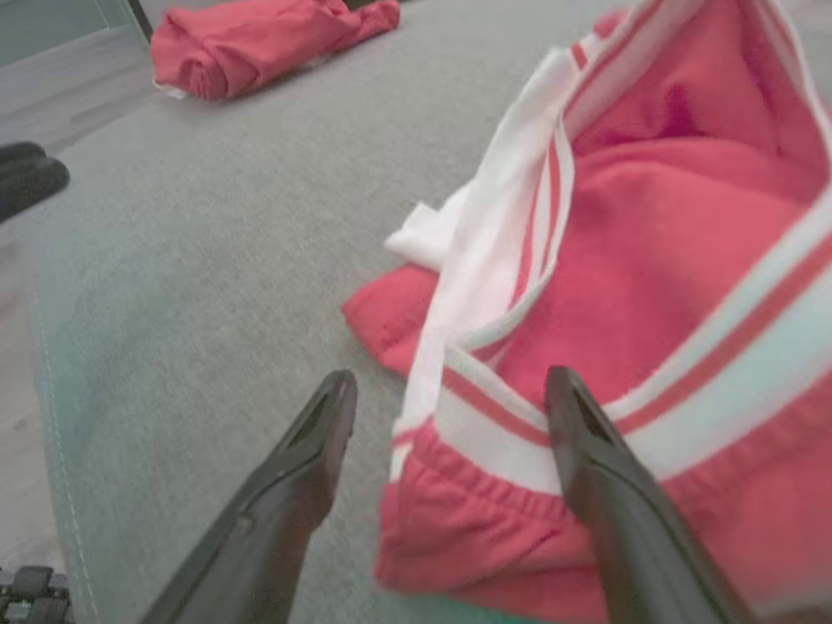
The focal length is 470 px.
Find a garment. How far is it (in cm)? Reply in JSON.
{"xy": [223, 47], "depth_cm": 29.6}
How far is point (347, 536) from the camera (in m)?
0.12
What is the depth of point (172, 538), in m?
0.14
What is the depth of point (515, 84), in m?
0.26
